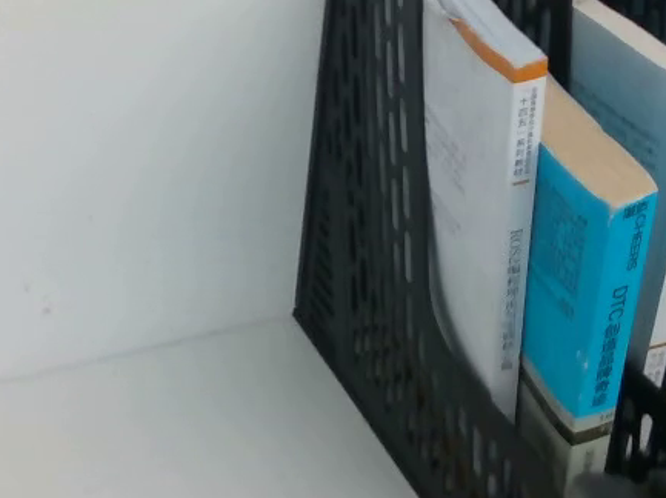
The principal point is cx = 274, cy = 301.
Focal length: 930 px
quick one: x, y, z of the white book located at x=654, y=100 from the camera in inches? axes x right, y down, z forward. [6.5, -3.4, 16.0]
